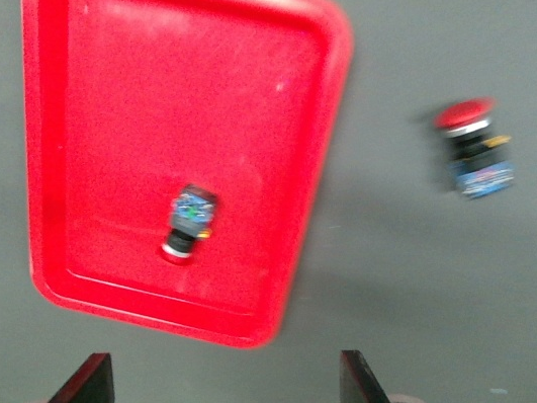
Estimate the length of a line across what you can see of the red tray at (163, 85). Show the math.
Real size ≈ 27.2 cm
Edges: (27, 164), (322, 164)
Size in pixels = 322 - 27 = 295 px
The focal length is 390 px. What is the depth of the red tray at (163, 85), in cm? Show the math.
Distance = focal length * real size / size in pixels = 390 * 27.2 / 295 = 36.0 cm
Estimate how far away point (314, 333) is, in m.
0.433
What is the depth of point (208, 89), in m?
0.348
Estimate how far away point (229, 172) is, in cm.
37.4
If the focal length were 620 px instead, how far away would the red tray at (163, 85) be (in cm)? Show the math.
Distance = focal length * real size / size in pixels = 620 * 27.2 / 295 = 57.2 cm
